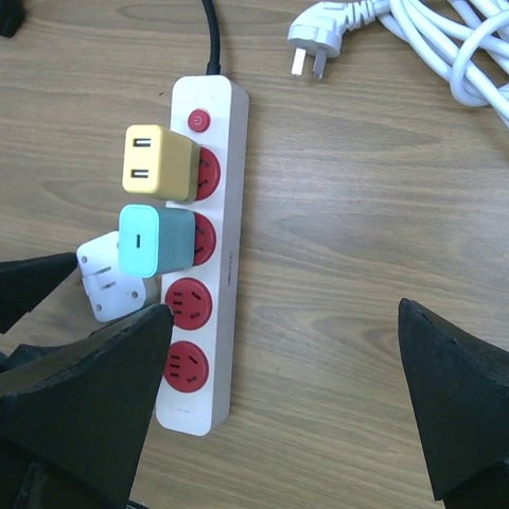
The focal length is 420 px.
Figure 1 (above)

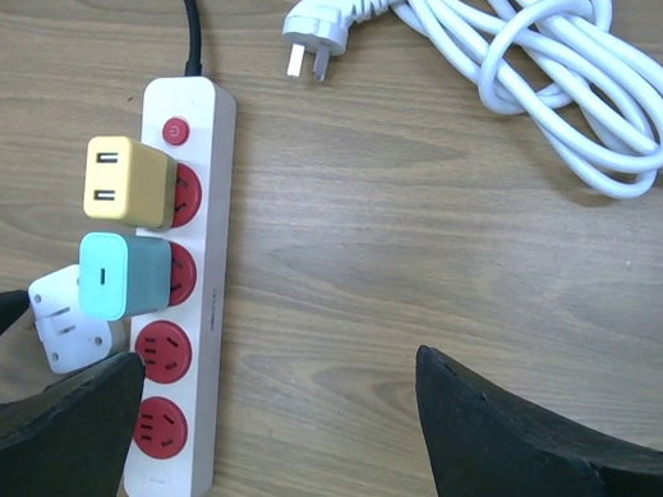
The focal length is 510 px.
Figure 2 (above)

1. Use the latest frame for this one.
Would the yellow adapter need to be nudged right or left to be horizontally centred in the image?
right
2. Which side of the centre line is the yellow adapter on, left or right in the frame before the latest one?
left
